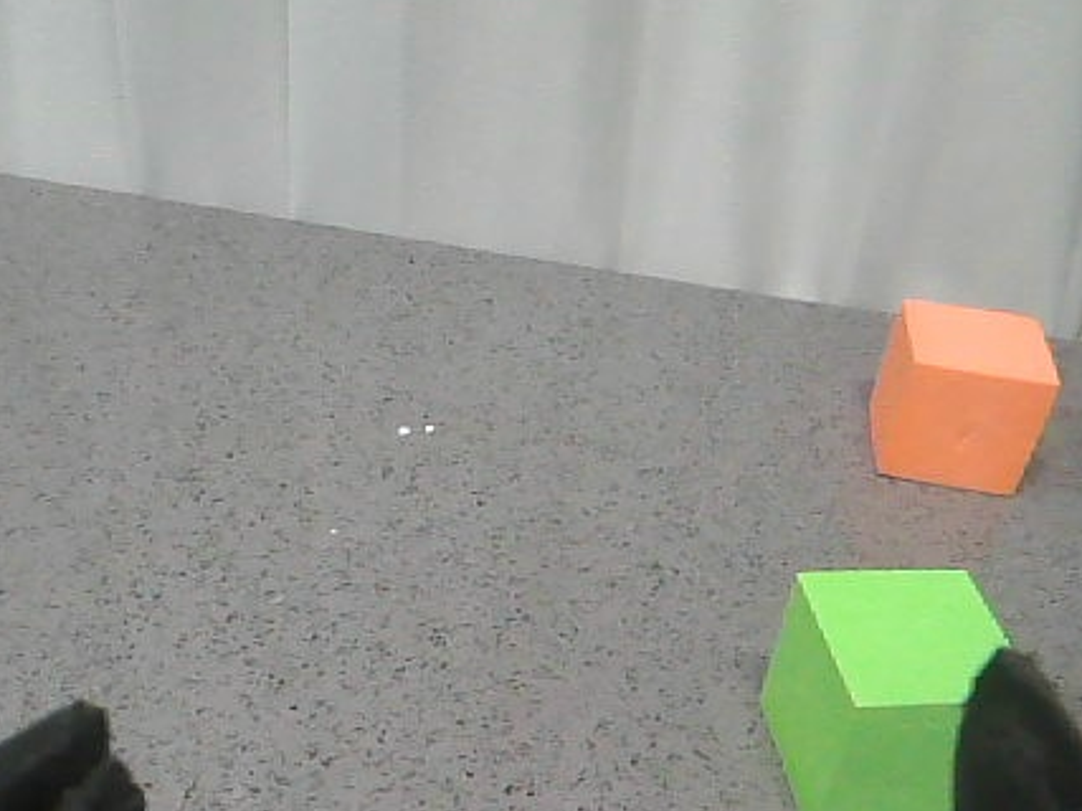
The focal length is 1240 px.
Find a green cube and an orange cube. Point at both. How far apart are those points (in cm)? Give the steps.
Green cube: at (878, 657), depth ≈ 38.2 cm
Orange cube: at (969, 383), depth ≈ 53.1 cm
Offset across the image ≈ 12.6 cm
Depth offset = 53.1 - 38.2 = 14.9 cm
Straight-line distance = sqrt(offset across the image^2 + depth offset^2) = sqrt(12.6^2 + 14.9^2) = 19.5 cm
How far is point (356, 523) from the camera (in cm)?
50.0
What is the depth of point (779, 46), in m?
0.619
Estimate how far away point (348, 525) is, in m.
0.500
